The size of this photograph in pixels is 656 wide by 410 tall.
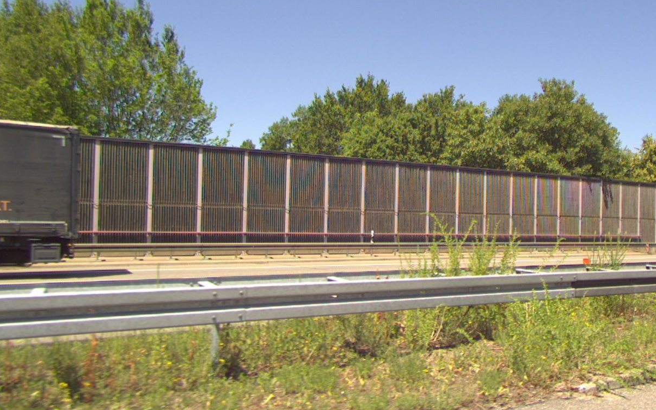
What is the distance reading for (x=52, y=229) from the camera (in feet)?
49.1

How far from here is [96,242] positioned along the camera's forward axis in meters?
15.9

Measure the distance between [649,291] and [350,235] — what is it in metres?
19.3

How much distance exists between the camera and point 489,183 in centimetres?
3074

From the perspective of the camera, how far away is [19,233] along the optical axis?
14.7 meters

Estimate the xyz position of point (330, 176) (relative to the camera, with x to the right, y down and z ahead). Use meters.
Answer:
(0.19, -1.34, 26.56)

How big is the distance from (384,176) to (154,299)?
2395cm

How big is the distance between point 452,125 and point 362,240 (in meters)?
16.4

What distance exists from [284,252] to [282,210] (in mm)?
1998

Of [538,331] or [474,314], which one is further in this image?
[474,314]

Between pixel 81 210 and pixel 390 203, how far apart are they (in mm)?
16126

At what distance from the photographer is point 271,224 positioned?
25.3m

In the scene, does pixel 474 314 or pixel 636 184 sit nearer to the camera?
pixel 474 314

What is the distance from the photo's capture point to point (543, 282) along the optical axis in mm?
5867

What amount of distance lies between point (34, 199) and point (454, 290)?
42.3 feet

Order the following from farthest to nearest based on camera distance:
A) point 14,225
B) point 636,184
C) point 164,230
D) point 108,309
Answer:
1. point 636,184
2. point 164,230
3. point 14,225
4. point 108,309

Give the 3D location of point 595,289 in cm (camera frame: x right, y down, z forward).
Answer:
(331, 100, 633)

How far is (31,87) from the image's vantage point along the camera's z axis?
75.6 ft

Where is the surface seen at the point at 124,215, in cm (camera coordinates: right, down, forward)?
(-564, 29, 1563)

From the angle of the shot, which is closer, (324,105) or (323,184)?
(323,184)

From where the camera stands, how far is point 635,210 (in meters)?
36.1

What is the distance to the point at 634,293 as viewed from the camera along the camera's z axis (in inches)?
293

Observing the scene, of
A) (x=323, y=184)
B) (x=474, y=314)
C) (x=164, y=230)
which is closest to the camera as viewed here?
(x=474, y=314)
